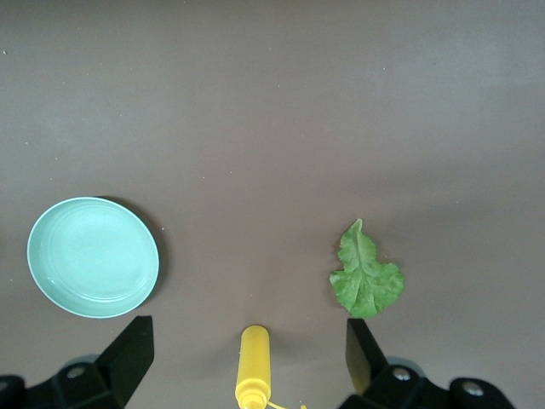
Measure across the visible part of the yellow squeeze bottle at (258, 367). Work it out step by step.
Real size ≈ 4.5 cm
Edge pixels: (238, 367), (270, 367)
Size in the image = 270 − 238 = 32 px
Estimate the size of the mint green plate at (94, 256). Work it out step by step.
Real size ≈ 19.9 cm
Edge pixels: (32, 227), (152, 287)
Size in the image = √((152 − 32)² + (287 − 227)²) = 134 px
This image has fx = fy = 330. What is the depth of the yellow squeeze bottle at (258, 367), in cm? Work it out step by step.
Depth = focal length × real size ÷ size in the image = 330 × 4.5 ÷ 32 = 46.4 cm
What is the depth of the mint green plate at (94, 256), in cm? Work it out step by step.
Depth = focal length × real size ÷ size in the image = 330 × 19.9 ÷ 134 = 49.0 cm
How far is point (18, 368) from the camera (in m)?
0.57
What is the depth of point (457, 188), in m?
0.53
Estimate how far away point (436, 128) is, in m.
0.51
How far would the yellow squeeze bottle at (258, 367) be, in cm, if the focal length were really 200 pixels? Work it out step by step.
Depth = focal length × real size ÷ size in the image = 200 × 4.5 ÷ 32 = 28.1 cm
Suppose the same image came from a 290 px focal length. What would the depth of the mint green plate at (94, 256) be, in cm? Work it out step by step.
Depth = focal length × real size ÷ size in the image = 290 × 19.9 ÷ 134 = 43.1 cm
